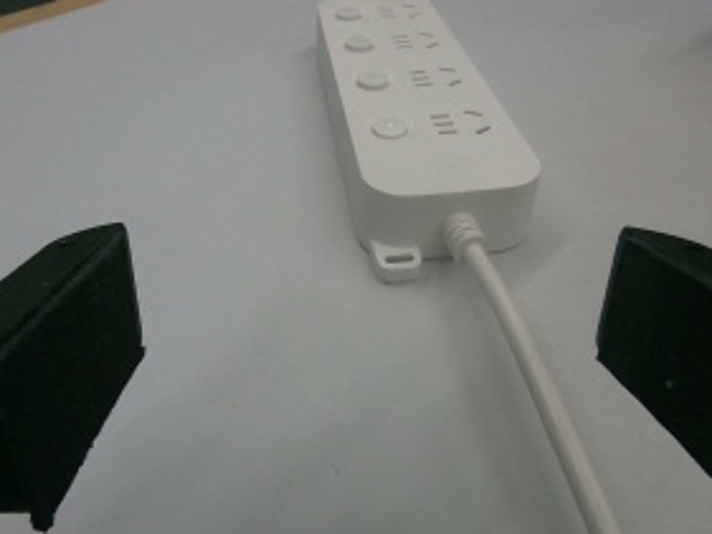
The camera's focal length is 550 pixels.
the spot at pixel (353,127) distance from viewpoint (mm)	228
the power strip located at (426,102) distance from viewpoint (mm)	243
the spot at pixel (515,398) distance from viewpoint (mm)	169
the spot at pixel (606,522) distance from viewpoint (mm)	129
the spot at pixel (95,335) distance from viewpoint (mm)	81
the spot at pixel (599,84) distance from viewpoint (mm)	319
